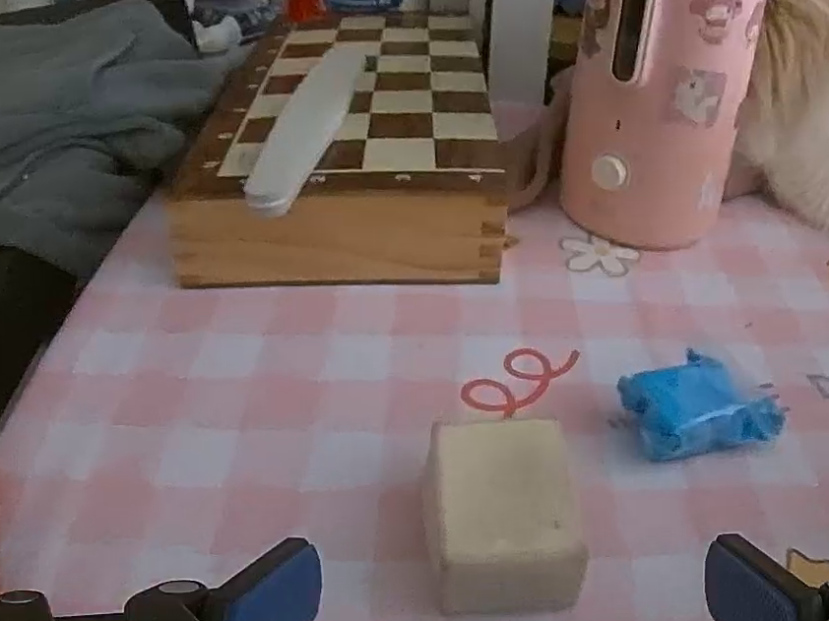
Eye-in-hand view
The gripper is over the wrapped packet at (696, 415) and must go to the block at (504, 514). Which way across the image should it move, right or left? Left.
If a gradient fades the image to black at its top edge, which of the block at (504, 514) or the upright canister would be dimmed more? The upright canister.
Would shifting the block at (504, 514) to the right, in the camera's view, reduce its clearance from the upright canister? Yes.
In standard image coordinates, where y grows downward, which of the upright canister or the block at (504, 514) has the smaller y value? The upright canister.
